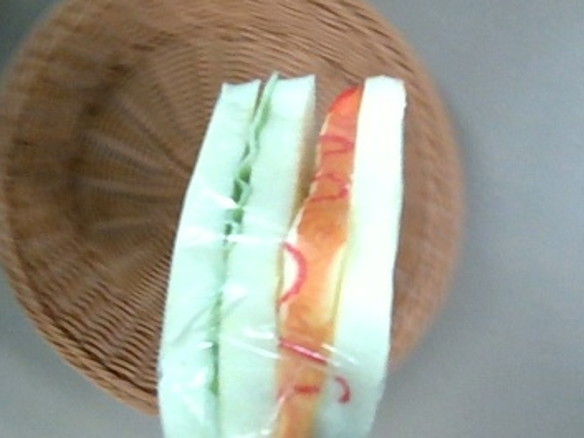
The camera's distance to the point at (292,304) comes out to 143 mm.
From the look of it, the point at (108,437) is 503 mm from the camera.
The distance from the camera to the point at (65,197) is 444 mm.
The nearer to the camera, of the point at (371,108) and the point at (545,374), is the point at (371,108).
The depth at the point at (563,58) is 383 mm.
